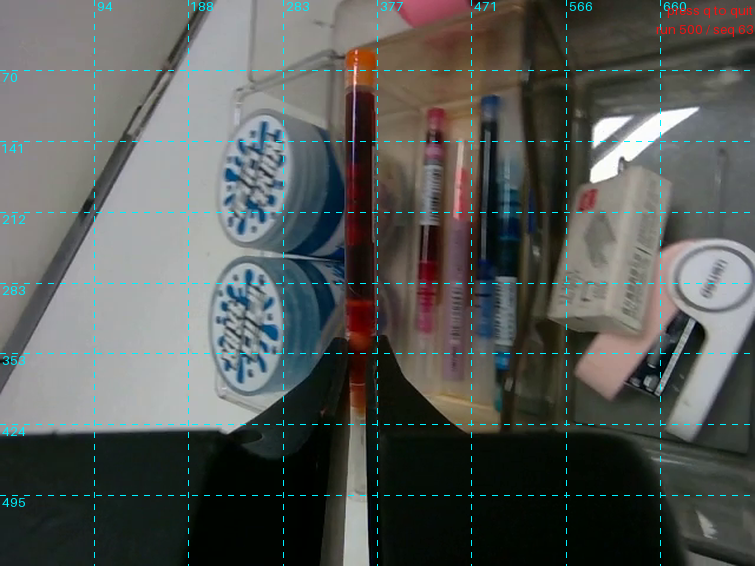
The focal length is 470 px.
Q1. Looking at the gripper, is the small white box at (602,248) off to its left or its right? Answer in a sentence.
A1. Aligning the TCP with the small white box at (602,248) requires a shift to the right.

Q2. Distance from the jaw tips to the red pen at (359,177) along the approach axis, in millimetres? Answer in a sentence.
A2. Depth-wise, along the approach, the red pen at (359,177) lies in front of the fingers by 19mm.

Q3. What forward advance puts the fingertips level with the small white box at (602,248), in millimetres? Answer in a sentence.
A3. For the fingertips to be even with the small white box at (602,248), the arm must advance 29mm.

